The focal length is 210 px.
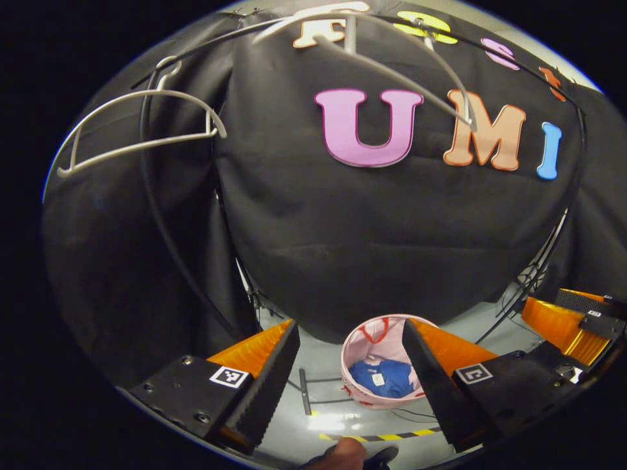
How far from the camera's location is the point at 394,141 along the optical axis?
1.711 ft

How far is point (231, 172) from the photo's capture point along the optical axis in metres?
0.59

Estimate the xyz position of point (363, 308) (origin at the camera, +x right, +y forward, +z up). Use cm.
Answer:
(21.2, 85.1, -37.1)

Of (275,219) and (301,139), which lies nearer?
(301,139)

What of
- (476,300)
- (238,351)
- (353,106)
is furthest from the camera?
(476,300)

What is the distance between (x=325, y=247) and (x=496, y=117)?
2.581 feet

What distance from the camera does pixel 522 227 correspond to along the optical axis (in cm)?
49.9

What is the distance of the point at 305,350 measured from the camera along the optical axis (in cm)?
98.7

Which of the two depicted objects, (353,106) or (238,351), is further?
(353,106)

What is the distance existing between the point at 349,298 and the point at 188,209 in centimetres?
70.9

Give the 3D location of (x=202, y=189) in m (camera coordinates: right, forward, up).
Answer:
(-0.351, 0.569, 0.157)

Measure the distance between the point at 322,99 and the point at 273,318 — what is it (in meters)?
1.30

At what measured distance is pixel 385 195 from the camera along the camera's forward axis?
0.60m

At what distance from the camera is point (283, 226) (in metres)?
0.68

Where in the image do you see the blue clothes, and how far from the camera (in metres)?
[381, 377], 0.646 metres

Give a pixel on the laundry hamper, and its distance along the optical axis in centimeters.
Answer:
(356,349), 65.3 centimeters

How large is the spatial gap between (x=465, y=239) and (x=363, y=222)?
15.11 inches

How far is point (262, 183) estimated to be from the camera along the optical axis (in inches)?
24.42

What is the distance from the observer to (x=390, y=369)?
26.24 inches
